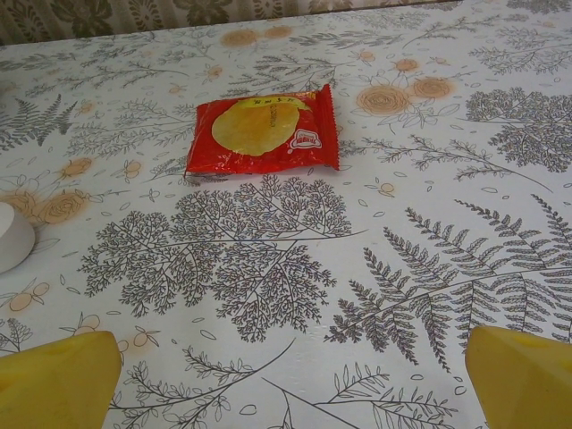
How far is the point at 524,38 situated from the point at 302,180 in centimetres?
25.8

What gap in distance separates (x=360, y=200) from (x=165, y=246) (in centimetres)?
11.7

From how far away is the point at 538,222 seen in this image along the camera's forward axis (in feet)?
0.61

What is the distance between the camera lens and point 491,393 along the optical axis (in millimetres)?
84

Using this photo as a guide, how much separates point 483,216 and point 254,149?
5.53 inches

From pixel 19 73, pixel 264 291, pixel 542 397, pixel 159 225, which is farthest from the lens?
pixel 19 73

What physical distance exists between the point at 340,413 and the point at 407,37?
12.83 inches

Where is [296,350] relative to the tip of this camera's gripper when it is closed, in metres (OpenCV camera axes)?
(0.002, 0.026, 0.064)

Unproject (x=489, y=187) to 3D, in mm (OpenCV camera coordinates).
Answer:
(119, -16, 206)

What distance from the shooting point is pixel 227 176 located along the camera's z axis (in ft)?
0.76

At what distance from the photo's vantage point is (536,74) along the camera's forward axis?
10.74 inches

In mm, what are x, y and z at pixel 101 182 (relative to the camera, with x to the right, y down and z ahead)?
(-130, -22, 241)

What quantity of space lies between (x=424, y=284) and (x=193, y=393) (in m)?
0.12

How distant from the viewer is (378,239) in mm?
190

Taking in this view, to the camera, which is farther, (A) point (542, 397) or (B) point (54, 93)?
(B) point (54, 93)

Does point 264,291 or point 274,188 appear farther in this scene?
point 274,188

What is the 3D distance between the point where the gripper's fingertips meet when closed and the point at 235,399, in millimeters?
73

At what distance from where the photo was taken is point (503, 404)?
80 mm

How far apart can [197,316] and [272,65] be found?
24.0 centimetres

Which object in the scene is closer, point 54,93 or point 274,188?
point 274,188

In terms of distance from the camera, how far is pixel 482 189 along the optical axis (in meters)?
0.20

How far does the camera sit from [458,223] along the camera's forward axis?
0.19 m

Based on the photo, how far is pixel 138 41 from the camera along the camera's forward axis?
0.38 meters

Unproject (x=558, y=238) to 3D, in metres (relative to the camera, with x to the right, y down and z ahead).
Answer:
(0.141, 0.012, 0.180)

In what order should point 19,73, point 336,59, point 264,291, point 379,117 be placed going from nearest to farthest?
point 264,291 → point 379,117 → point 336,59 → point 19,73

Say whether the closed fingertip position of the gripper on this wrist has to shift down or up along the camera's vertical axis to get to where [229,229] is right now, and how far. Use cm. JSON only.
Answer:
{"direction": "up", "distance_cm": 2.7}

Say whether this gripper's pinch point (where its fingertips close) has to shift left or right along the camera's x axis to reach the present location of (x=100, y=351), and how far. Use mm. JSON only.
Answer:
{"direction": "left", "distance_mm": 48}
